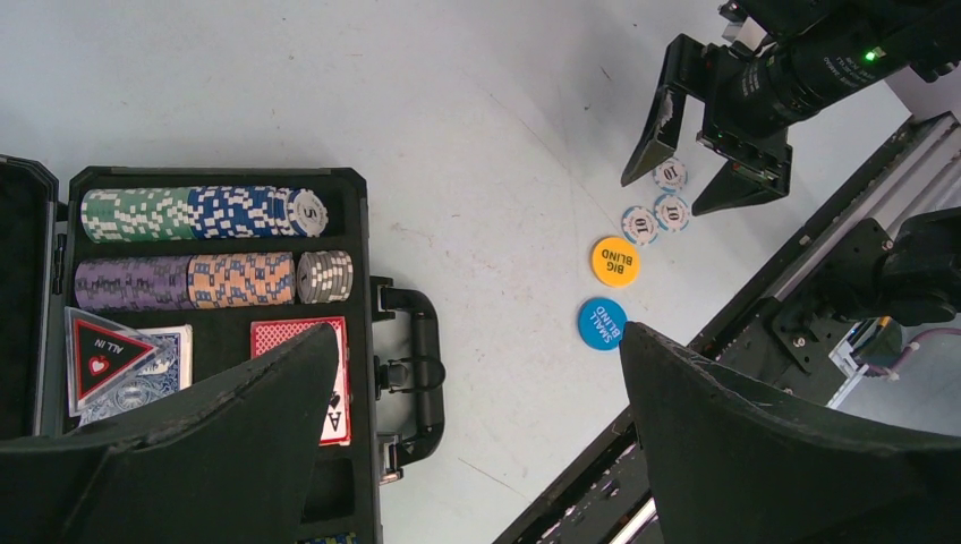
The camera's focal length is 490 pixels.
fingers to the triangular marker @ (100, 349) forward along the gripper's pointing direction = 84 mm
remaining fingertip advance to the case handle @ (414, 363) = 120 mm
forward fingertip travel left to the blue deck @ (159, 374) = 77 mm
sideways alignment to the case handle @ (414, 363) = left by 55 mm
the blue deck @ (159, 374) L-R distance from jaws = left by 221 mm
